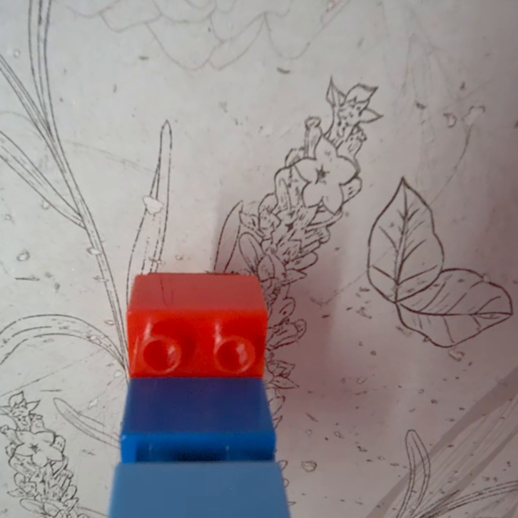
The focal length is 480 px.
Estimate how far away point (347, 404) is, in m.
0.19
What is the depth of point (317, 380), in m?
0.18
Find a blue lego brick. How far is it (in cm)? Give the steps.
Pixel: (188, 419)
Endpoints: (123, 420), (271, 418)
Apparent size = sqrt((271 - 123)^2 + (420 - 418)^2) = 148 px
True size ≈ 3.1 cm
Depth = focal length * true size / apparent size = 480 * 3.1 / 148 = 10.1 cm
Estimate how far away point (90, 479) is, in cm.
20.1
